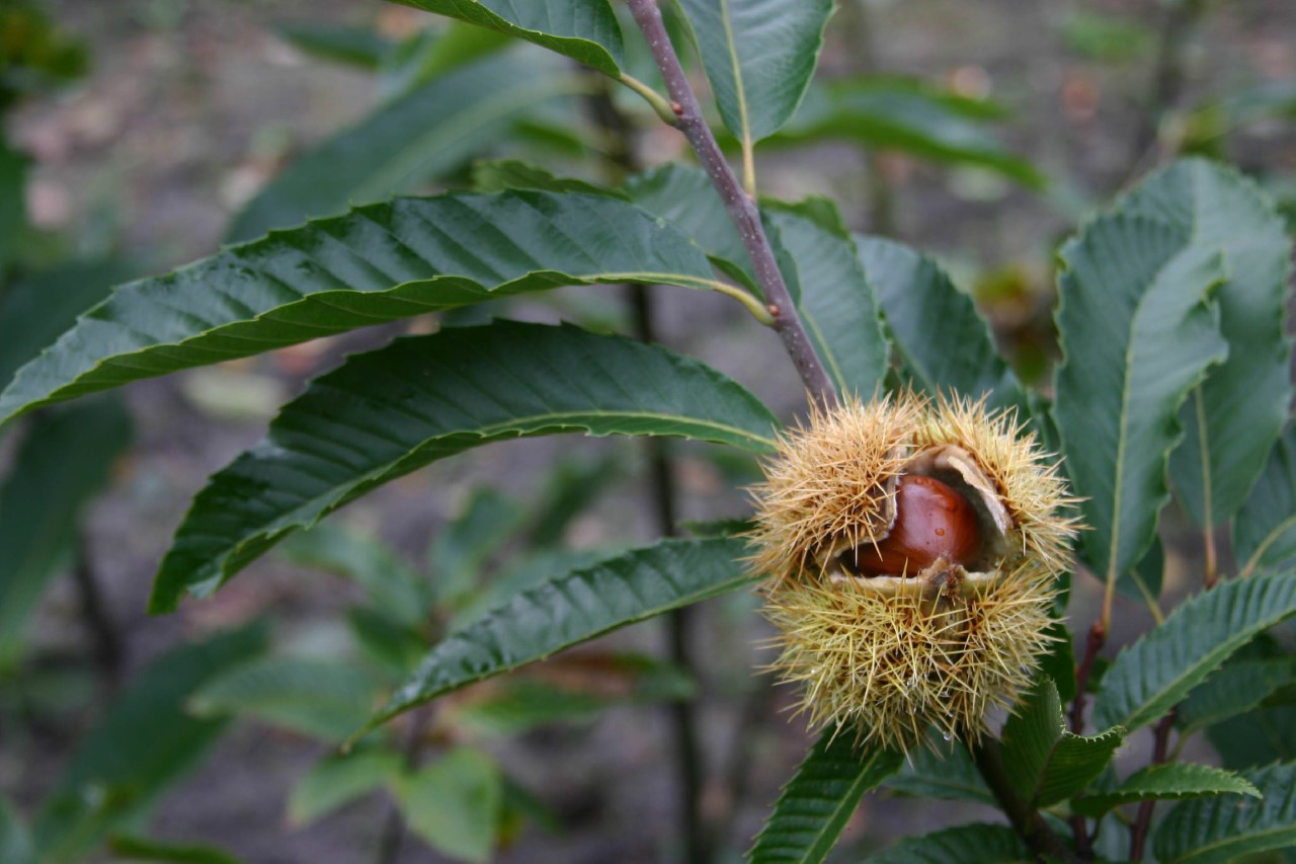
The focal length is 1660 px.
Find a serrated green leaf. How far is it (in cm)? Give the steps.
Position in the image: (435, 425)
Edge pixels: (181, 525), (711, 369)
Size in the image = √((711 − 181)² + (525 − 369)²) = 552 px
Physical size ≈ 11.0 cm
Distance = focal length × physical size / size in the image = 1660 × 11.0 / 552 = 33.1 cm
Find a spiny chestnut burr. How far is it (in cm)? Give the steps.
Position in the image: (910, 563)
Edge pixels: (902, 748), (917, 397)
Size in the image = √((917 − 902)² + (748 − 397)²) = 351 px
Physical size ≈ 6.4 cm
Distance = focal length × physical size / size in the image = 1660 × 6.4 / 351 = 30.3 cm
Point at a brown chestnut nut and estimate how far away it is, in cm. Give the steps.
Position in the image: (923, 531)
Edge pixels: (859, 571), (967, 502)
Size in the image = √((967 − 859)² + (571 − 502)²) = 128 px
Physical size ≈ 2.4 cm
Distance = focal length × physical size / size in the image = 1660 × 2.4 / 128 = 31.1 cm
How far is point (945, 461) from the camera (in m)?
0.31
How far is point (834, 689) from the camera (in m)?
0.30
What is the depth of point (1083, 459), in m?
0.36
